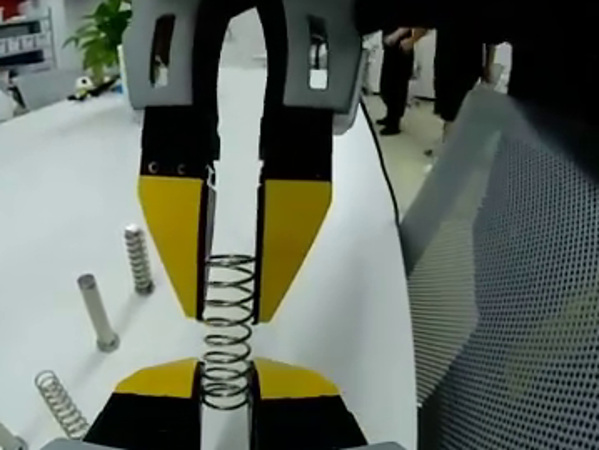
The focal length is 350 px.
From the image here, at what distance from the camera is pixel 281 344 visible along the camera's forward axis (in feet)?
0.741

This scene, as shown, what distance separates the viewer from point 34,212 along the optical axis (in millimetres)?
352

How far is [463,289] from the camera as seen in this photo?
245 millimetres

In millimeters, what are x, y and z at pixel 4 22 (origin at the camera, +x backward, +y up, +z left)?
(-3455, 3250, 4593)

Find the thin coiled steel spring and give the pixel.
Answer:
[227,320]

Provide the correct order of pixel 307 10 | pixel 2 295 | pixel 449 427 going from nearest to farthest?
pixel 307 10 → pixel 449 427 → pixel 2 295

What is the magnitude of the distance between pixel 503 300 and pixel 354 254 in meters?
0.150

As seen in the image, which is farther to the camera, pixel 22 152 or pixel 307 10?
pixel 22 152

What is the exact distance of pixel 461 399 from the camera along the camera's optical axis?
186 mm

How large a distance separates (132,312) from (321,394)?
20.1 centimetres

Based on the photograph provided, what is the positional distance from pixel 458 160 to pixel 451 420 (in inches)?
8.95

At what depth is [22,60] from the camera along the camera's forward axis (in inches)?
158.03

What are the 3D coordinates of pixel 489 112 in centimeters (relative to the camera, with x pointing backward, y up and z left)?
(-27.6, 9.5, -17.6)

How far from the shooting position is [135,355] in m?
0.202

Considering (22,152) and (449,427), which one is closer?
(449,427)

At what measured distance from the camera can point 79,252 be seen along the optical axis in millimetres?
293

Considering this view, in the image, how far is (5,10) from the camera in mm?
3416

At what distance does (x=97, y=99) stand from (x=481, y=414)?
1427 millimetres
